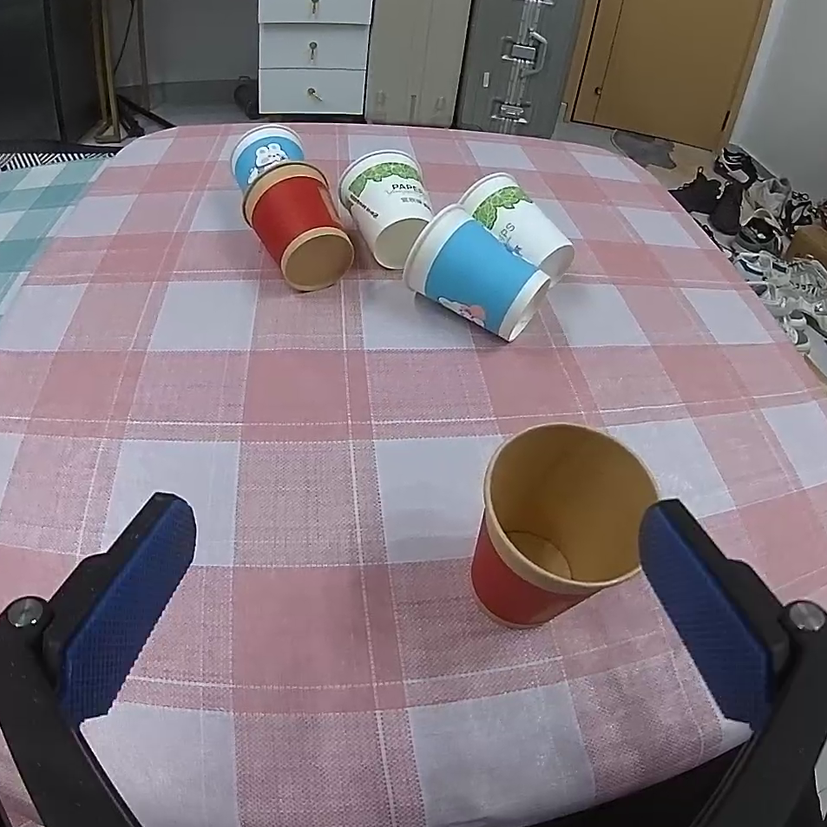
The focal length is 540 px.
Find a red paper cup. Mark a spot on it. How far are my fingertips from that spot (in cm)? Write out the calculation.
Where the fingertips would meet: at (415, 484), depth ~ 13.1 cm
Red paper cup: at (287, 206), depth ~ 37.5 cm
Forward = object depth - fingertip depth = 37.5 - 13.1 = 24.4 cm
Right of the fingertips ~ -9.4 cm
Down from the fingertips ~ -13.7 cm
Straight-line distance = sqrt(forward**2 + right**2 + down**2) = sqrt(24.4**2 + (-9.4)**2 + (-13.7)**2) = 29.5 cm
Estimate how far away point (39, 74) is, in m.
1.297
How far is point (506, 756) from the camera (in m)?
0.181
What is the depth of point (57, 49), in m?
1.285
